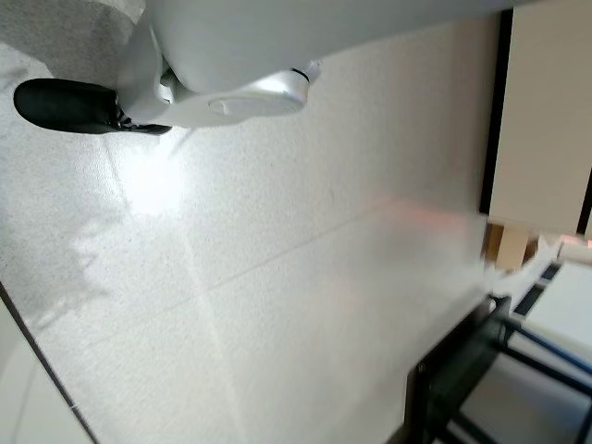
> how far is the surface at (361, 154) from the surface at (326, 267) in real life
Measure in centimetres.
Best guess: 26.5 centimetres.
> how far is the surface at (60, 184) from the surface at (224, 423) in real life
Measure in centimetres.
Best guess: 53.4 centimetres.
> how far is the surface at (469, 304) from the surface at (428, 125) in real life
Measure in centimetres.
Best guess: 70.5 centimetres.
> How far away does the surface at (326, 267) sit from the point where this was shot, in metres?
Estimated at 0.626 metres.
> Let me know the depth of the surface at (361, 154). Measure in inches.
I'd estimate 23.9 inches.
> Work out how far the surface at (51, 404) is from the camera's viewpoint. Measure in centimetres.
Close to 38.2 centimetres.
